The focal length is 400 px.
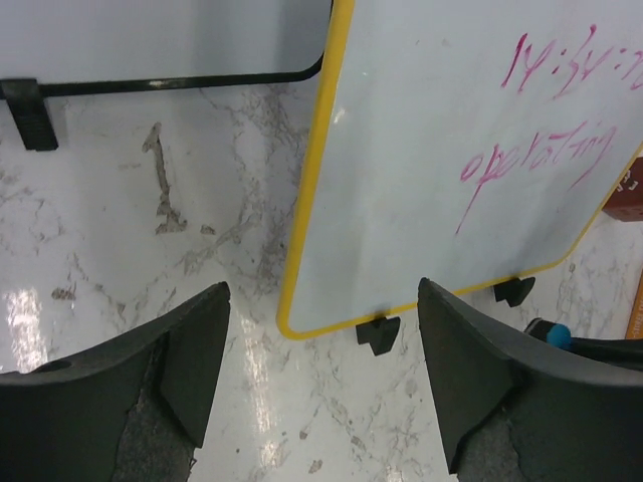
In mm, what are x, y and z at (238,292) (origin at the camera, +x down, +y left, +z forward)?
(31, 54, 242)

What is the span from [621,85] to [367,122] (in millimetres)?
189

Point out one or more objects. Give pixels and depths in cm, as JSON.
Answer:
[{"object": "pink writing", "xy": [532, 167], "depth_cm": 24.8}]

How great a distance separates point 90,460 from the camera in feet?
0.23

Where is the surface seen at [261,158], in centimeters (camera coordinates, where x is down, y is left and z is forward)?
(-5.4, 4.2, 25.2)

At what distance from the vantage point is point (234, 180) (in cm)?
24.3

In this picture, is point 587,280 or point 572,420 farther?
point 587,280

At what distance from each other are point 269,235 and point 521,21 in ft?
0.57

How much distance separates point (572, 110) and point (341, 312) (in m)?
0.18

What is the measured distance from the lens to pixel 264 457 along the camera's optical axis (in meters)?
0.25

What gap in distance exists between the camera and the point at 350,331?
0.28 meters

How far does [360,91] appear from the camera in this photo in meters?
0.15

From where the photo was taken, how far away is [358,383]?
11.17 inches

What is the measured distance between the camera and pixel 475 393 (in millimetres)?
95

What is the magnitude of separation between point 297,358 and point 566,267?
1.057 feet

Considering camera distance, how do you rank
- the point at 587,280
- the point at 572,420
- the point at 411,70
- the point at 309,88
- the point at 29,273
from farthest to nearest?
the point at 587,280
the point at 309,88
the point at 29,273
the point at 411,70
the point at 572,420

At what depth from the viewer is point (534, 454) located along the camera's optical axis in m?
0.07

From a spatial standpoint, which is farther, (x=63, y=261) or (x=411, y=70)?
(x=63, y=261)
